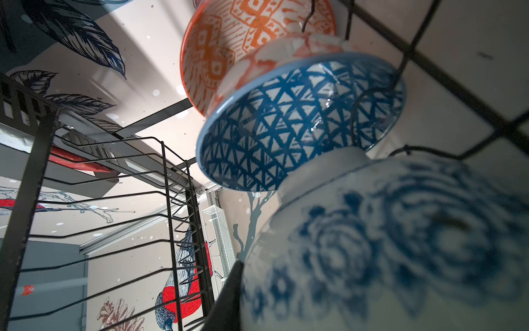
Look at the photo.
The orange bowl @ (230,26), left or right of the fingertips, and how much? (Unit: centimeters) Left 2.4 cm.
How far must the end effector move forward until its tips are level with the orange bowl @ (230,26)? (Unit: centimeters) 11.6 cm.
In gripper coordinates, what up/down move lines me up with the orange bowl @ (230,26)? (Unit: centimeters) Up 11.2 cm.
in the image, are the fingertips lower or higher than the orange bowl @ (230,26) Lower.
